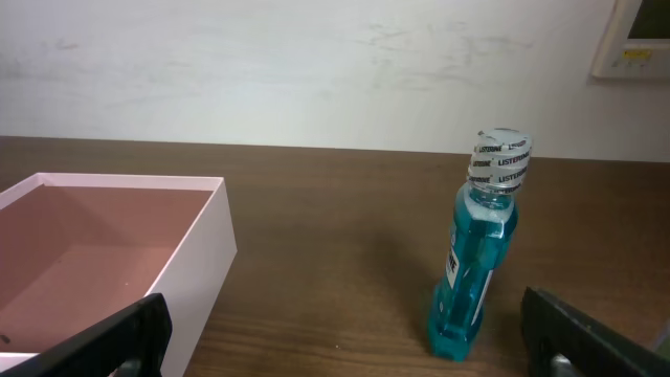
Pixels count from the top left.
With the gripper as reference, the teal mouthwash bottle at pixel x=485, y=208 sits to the right.
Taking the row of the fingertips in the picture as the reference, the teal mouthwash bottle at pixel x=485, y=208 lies above it.
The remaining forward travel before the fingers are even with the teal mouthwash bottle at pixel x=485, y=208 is 10.8 centimetres.
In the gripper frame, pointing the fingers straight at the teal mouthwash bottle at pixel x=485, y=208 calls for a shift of 9.1 centimetres right and 2.5 centimetres down.
